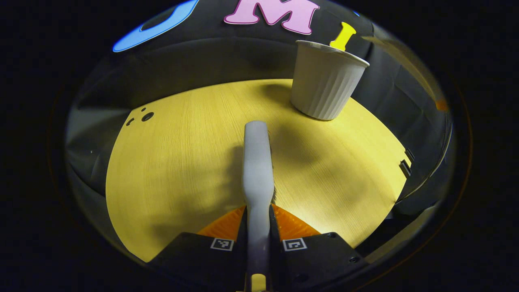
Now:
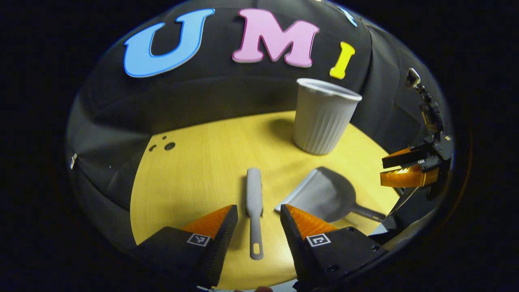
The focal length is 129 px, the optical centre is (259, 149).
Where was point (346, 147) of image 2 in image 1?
[350, 118]
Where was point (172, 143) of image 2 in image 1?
[151, 114]
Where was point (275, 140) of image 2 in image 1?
[271, 105]
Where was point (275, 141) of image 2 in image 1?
[271, 106]
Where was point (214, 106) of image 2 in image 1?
[200, 70]
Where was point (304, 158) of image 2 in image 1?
[306, 123]
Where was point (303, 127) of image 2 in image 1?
[303, 89]
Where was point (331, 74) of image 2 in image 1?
[331, 45]
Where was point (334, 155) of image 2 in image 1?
[339, 122]
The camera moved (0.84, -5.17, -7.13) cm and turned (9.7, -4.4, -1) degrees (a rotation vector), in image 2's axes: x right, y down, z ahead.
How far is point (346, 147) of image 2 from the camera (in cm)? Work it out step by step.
Same point in image 1: (350, 118)
Lens distortion: too large to triangulate
Depth ~ 42.7 cm
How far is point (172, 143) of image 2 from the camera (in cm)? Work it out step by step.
Same point in image 1: (151, 114)
Lens distortion: too large to triangulate
Depth ~ 42.5 cm
